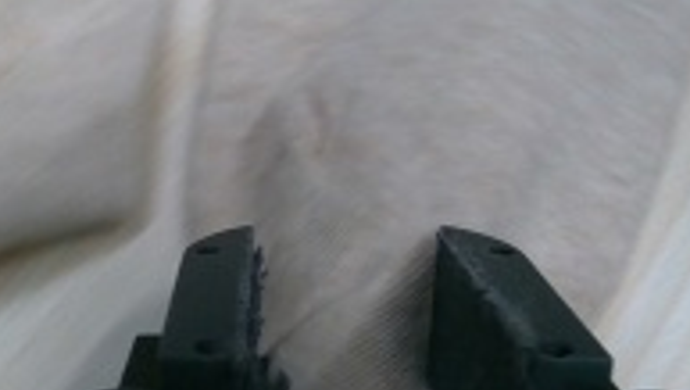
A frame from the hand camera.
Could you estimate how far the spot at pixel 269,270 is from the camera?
~10 centimetres.
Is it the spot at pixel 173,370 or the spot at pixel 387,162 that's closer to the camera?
The spot at pixel 173,370.
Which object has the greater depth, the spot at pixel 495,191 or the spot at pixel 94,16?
The spot at pixel 94,16.
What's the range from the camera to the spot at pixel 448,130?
~12 centimetres.
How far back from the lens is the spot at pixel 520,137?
~13 centimetres.
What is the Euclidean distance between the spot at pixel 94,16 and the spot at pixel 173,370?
~8 centimetres.
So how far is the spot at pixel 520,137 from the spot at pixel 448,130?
~2 centimetres.
